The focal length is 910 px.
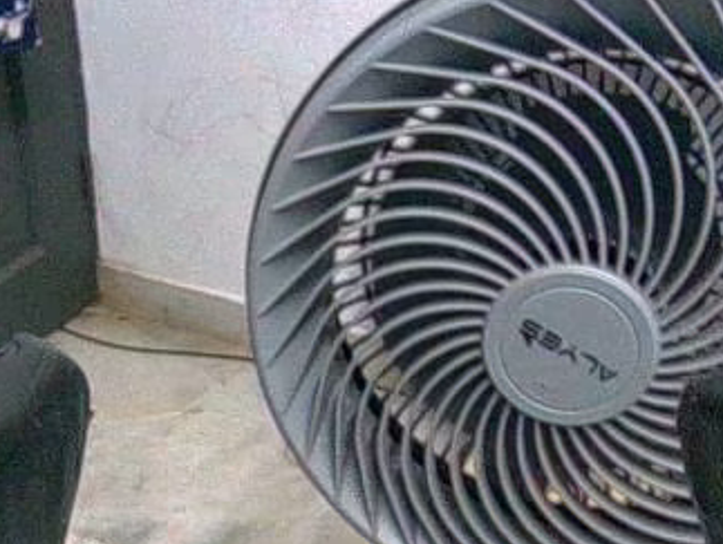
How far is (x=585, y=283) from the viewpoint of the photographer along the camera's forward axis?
1.073 feet

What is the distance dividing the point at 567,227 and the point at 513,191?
2.4 centimetres

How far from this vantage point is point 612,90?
31.9 centimetres

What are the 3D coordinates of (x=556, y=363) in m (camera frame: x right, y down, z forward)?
(0.072, 0.035, 0.340)

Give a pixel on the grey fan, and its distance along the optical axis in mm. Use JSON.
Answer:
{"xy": [612, 294], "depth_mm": 326}

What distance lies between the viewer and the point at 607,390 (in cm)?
33.7

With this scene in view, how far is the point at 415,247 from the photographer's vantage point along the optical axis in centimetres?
34.8

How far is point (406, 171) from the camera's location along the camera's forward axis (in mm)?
346

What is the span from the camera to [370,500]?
0.382m

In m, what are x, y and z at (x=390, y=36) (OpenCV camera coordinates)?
(0.009, -0.080, 0.321)

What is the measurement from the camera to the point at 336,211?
1.147 ft

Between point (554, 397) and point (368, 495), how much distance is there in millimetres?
92

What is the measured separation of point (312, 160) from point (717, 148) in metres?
0.138

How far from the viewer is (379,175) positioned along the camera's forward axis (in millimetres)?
344

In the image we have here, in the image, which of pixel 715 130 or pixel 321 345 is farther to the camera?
pixel 321 345

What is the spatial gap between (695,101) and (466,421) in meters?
0.146
